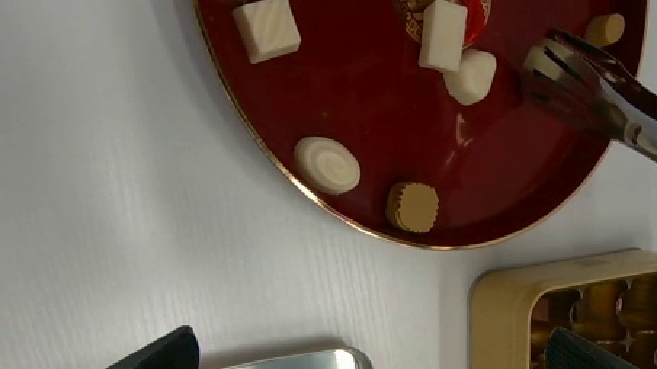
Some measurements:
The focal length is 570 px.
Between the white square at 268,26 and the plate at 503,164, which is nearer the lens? Weighing the plate at 503,164 against the white square at 268,26 for camera distance, the nearer is the white square.
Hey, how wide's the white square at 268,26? The white square at 268,26 has a width of 28 millimeters.
